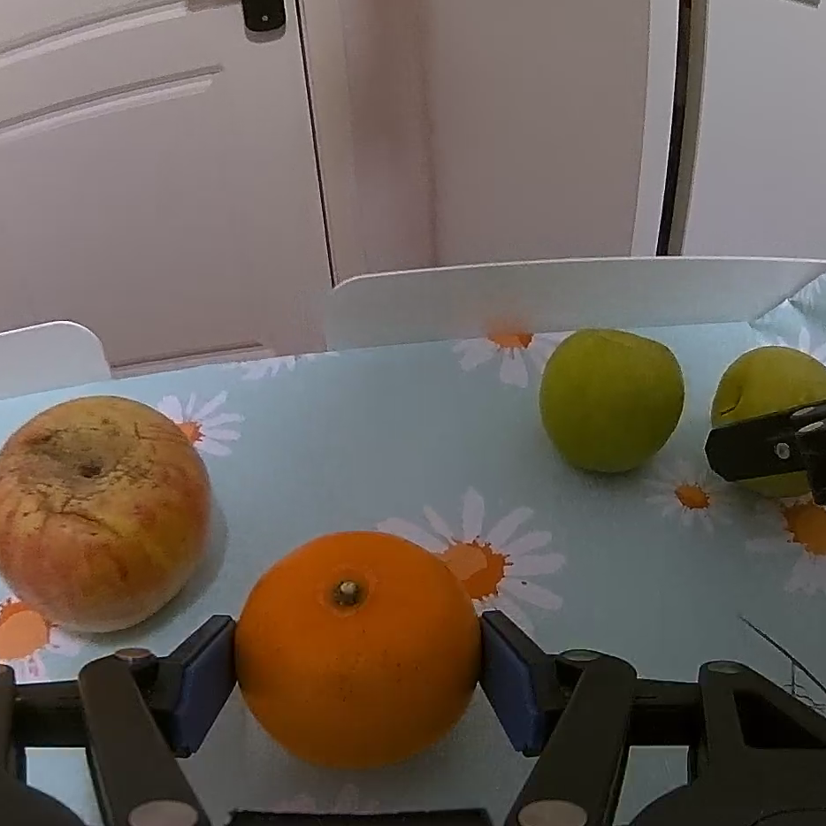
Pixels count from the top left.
> Let's figure out how wide the orange at (359, 633) is.
a: 1.2 cm b: 2.5 cm c: 10.6 cm d: 5.1 cm
d
> depth from camera for the orange at (359, 633)
a: 12.7 cm b: 24.9 cm
a
> Taking depth into account, what's the distance between the large russet apple at (99, 493) and the light blue daisy cloth at (693, 550)?
a: 18.7 cm b: 6.7 cm c: 11.1 cm
a
> Farther one, the large russet apple or the light blue daisy cloth at (693, 550)?
a: the light blue daisy cloth b: the large russet apple
a
